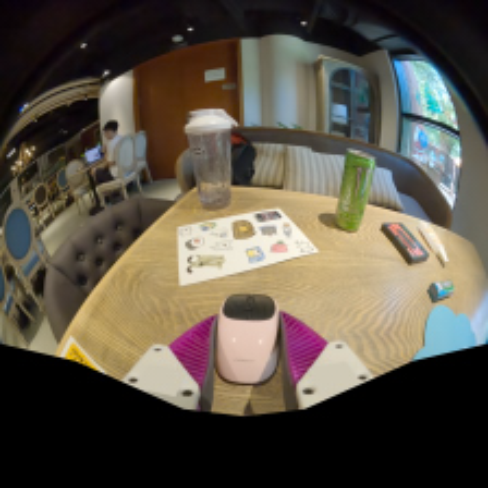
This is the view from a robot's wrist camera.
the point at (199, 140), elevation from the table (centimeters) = 15.6
